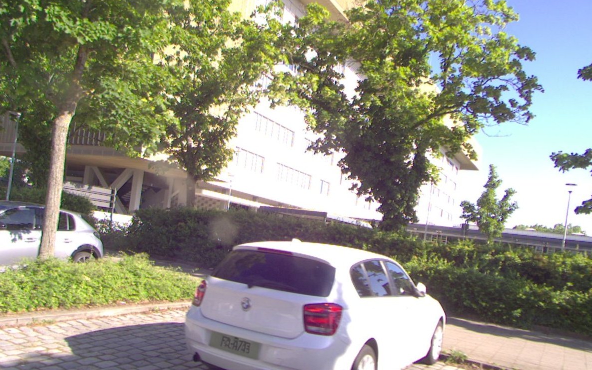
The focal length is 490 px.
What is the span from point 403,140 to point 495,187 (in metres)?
16.3

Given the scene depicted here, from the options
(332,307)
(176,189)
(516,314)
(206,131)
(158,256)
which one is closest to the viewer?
(332,307)

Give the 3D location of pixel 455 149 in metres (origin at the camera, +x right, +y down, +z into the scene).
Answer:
(4.57, -0.96, 14.54)

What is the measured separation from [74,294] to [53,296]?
0.34 metres

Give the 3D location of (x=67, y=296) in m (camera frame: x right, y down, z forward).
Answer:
(-3.21, 1.50, 6.71)

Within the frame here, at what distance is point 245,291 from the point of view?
422 centimetres

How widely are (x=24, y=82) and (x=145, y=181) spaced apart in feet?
108

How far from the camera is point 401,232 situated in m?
14.0

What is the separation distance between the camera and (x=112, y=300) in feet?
24.3

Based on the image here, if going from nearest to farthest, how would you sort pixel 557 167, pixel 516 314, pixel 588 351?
pixel 588 351, pixel 516 314, pixel 557 167

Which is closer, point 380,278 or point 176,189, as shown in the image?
point 380,278

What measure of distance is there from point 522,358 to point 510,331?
2.50m

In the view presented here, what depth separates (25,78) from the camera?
723 cm

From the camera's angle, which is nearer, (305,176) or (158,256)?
(158,256)

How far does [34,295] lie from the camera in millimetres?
6388

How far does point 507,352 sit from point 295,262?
495 centimetres

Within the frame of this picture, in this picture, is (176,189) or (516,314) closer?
(516,314)

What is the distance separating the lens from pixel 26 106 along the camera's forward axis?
7703 mm

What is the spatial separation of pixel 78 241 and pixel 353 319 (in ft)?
24.3

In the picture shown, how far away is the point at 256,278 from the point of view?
4311mm

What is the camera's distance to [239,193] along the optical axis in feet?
154

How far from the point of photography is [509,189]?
95.0 ft

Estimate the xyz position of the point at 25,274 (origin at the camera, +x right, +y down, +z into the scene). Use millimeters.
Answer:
(-3858, 1228, 6821)
